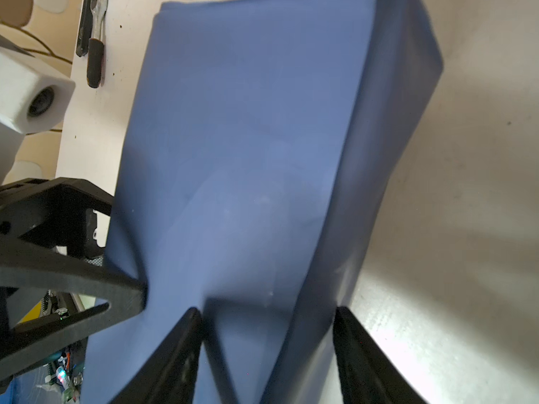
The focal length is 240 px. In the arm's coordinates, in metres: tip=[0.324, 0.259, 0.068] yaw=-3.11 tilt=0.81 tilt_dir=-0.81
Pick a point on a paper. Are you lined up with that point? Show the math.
Paper: at (252, 124)
Where the gripper would land, going straight down: (266, 320)
Error right in the image ≈ 0.009 m, ignoring height (the point only appears left of the landing spot because of the viewpoint)
Error up in the image ≈ 0.067 m
Image right, in the arm's axes = (cos(yaw), sin(yaw)) = (cos(-3.11), sin(-3.11)) = (-1.000, -0.032)
Image up, in the arm's axes = (-sin(yaw), cos(yaw)) = (0.032, -1.000)
Move = error right × image right + error up × image up = 0.009 × (-1.000, -0.032) + 0.067 × (0.032, -1.000) = (-0.007, -0.067) m
Goal = tip + move = (0.324, 0.259) + (-0.007, -0.067) = (0.317, 0.192) m
Length of the move = √((-0.007)² + (-0.067)²) = 0.067 m
Lined up (within 0.02 m)? 0.067 ≥ 0.02, so no
